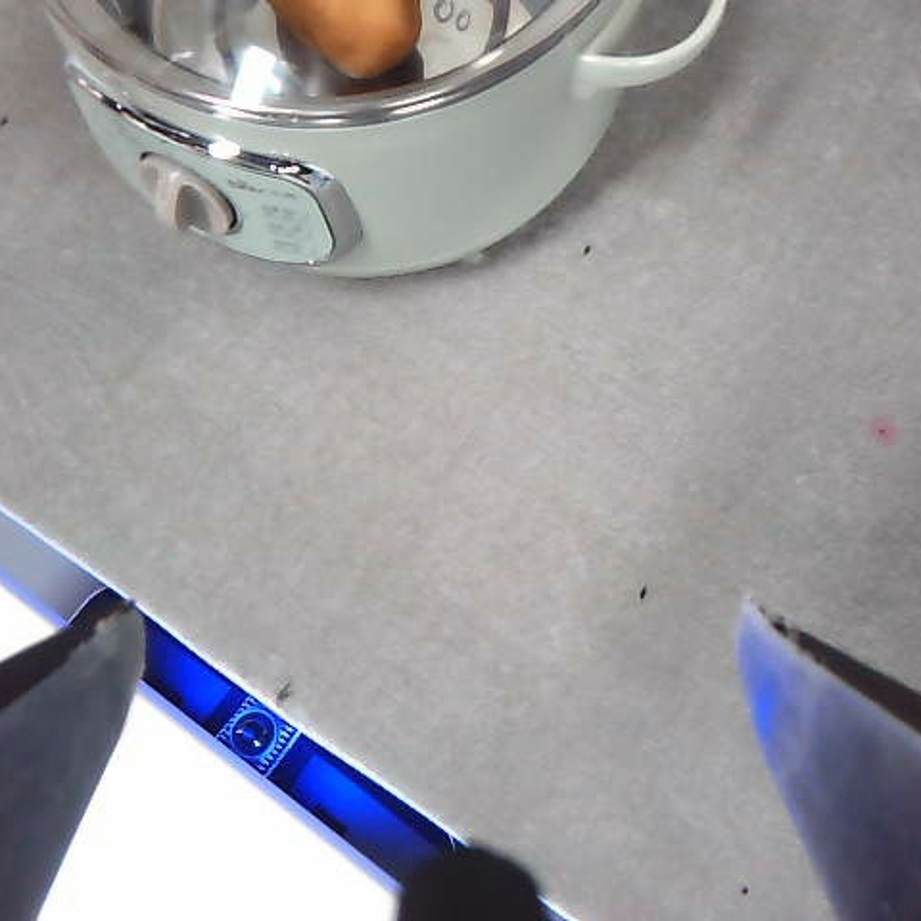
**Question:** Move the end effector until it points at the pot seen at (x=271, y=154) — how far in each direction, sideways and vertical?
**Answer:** 65 millimetres left and 62 millimetres up should do it.

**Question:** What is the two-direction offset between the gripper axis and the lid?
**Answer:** Just 108 millimetres left and 100 millimetres up.

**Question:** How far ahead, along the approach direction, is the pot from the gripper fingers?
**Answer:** The pot: 206 millimetres.

